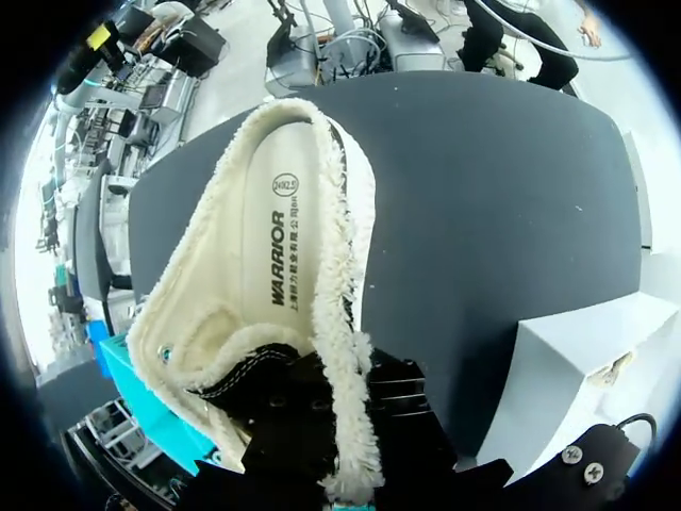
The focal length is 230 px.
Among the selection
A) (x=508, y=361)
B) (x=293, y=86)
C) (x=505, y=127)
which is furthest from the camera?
(x=293, y=86)

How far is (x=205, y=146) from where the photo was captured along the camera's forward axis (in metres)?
0.294

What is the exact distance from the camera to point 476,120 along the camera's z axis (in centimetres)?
20.3

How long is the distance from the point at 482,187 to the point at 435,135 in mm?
81

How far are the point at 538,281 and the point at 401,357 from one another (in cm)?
20.2

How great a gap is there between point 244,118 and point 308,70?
0.716m

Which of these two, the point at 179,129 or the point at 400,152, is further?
the point at 179,129

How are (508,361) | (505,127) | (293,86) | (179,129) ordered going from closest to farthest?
1. (505,127)
2. (508,361)
3. (293,86)
4. (179,129)

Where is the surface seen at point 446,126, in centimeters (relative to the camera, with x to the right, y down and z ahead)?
(11.8, -16.2, 21.4)

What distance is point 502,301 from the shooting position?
22.0 centimetres

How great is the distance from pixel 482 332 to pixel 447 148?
0.223 metres

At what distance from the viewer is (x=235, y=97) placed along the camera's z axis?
1087 mm

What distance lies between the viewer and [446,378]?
0.800ft

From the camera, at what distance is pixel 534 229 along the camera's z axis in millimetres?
200

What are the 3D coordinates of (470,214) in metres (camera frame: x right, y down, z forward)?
(0.137, -0.053, 0.220)

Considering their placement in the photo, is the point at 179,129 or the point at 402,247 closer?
the point at 402,247

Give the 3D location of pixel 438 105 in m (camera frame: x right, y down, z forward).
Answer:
(0.113, -0.193, 0.212)

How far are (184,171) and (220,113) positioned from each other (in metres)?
1.315

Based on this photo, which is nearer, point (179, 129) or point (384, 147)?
point (384, 147)

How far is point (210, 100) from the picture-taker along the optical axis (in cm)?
113.9

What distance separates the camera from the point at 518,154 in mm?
195

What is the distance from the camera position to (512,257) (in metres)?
0.212

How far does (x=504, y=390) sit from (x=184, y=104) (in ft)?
7.492
